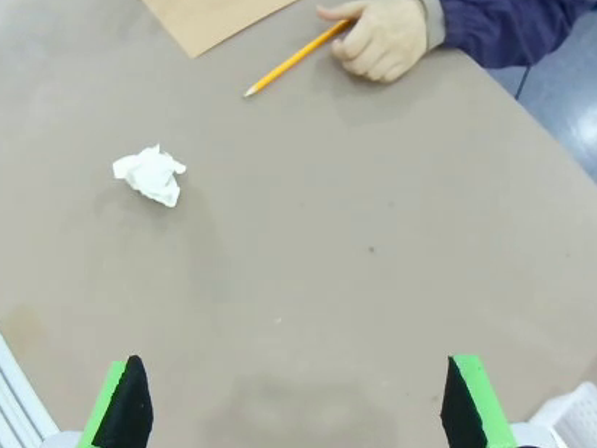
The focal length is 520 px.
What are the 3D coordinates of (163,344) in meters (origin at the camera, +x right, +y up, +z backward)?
(-0.125, -0.111, -0.467)

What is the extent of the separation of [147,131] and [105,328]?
0.692ft

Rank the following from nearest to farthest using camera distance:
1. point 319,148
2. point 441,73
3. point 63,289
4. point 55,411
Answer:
1. point 55,411
2. point 63,289
3. point 319,148
4. point 441,73

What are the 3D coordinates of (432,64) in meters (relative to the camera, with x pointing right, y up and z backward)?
(0.155, 0.185, -0.580)

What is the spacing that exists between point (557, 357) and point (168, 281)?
0.388m

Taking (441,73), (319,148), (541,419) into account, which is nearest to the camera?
(541,419)

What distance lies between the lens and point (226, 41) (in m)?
0.583

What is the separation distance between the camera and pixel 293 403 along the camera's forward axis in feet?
1.485

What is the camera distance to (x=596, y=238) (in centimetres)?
51.2

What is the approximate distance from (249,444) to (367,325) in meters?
0.153

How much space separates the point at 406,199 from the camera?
521mm

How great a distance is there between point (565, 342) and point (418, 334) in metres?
0.158

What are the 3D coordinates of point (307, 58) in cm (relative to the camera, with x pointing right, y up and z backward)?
(1.0, 18.7, -57.7)

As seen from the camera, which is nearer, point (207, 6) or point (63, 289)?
point (63, 289)

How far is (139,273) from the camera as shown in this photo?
1.605ft

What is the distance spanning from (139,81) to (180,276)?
9.13 inches

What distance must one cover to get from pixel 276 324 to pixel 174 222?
5.54 inches

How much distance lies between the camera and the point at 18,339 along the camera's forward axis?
0.462m

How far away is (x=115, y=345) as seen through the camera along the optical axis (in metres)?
0.465

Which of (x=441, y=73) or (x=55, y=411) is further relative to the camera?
(x=441, y=73)

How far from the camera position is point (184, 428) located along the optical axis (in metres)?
0.442

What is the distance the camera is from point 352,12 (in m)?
0.548

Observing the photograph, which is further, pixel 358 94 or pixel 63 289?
pixel 358 94
